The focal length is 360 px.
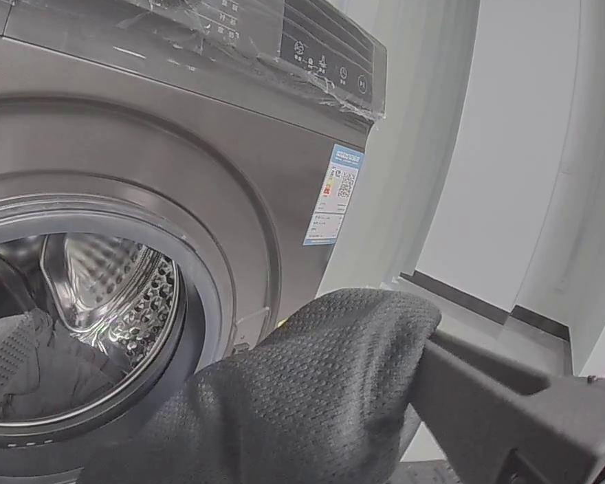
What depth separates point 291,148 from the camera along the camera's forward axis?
1.049 feet

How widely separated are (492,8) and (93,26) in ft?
9.49

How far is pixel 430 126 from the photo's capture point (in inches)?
75.94

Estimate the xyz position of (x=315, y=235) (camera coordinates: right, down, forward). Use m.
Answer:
(0.015, -0.007, 0.408)

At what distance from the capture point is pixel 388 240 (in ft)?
6.50

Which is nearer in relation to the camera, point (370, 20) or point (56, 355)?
point (56, 355)

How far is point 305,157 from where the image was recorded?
0.34m

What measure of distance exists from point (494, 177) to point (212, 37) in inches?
95.68

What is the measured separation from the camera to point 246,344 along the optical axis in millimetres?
412

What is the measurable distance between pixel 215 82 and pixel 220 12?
5.0cm

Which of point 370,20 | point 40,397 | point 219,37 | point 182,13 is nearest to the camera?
point 182,13

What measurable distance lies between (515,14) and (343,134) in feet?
8.61

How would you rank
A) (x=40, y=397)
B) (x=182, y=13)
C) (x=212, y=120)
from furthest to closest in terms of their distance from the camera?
(x=40, y=397) → (x=212, y=120) → (x=182, y=13)

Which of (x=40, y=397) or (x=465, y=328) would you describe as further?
(x=465, y=328)

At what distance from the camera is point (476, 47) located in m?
2.23

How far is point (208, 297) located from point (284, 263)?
3.73 inches

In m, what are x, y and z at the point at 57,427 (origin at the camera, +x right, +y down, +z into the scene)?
(-0.264, 0.241, 0.353)

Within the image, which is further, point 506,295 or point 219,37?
point 506,295

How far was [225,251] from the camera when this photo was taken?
329mm

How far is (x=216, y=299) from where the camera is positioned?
33.9 cm

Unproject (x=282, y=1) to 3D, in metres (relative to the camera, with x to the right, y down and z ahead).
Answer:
(-0.007, -0.189, 0.245)

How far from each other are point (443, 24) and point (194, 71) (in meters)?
2.04

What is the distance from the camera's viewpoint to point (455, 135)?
2.35 metres
